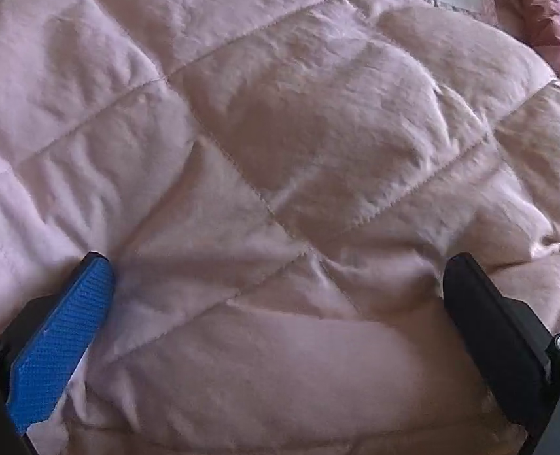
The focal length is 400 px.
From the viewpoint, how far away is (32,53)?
9.9cm

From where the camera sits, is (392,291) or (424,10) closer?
(392,291)

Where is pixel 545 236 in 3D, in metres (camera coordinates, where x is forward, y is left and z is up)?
(0.106, -0.082, -0.007)

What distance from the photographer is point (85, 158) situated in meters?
0.09

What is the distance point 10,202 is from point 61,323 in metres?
0.04

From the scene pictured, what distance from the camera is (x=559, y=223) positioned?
0.11 m

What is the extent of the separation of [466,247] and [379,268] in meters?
0.03

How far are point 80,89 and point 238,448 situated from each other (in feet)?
0.33

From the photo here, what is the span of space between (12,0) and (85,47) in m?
0.04

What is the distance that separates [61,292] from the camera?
0.256 feet

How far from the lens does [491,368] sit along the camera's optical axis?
7.8 cm

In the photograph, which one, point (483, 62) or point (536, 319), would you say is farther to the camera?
point (483, 62)

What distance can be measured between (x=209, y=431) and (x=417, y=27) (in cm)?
14.3

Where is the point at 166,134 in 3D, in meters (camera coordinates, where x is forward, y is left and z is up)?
(0.098, 0.029, 0.023)

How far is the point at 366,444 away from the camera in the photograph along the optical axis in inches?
3.12

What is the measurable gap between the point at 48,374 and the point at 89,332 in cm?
1.7

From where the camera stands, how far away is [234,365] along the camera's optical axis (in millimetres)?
85

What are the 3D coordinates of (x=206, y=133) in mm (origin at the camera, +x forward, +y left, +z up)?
(100, 19, 24)

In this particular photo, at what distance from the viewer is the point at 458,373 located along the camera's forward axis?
3.34 inches

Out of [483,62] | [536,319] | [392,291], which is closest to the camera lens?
[536,319]

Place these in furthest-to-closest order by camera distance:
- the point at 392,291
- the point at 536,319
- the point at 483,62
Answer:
the point at 483,62
the point at 392,291
the point at 536,319

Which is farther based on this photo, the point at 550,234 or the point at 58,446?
the point at 550,234

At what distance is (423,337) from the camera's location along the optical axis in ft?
0.30
